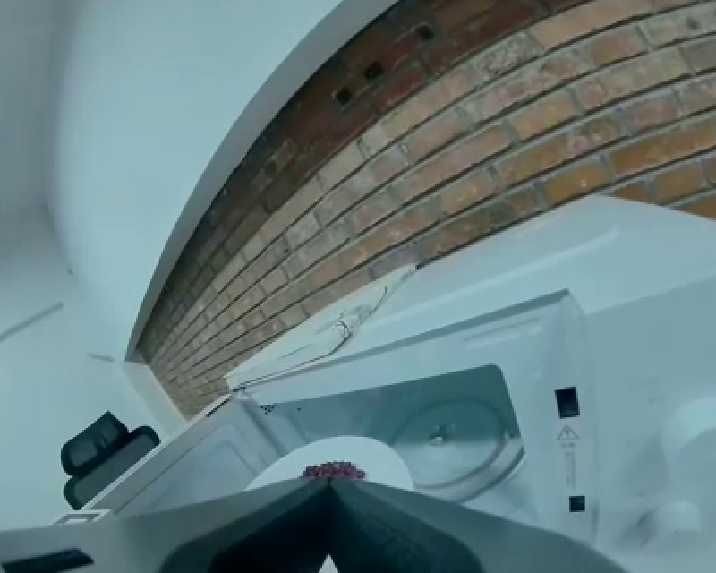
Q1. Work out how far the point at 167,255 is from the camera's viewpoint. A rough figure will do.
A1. 33 inches

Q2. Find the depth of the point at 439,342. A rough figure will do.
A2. 6 inches

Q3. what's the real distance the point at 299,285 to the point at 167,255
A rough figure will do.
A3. 20 inches

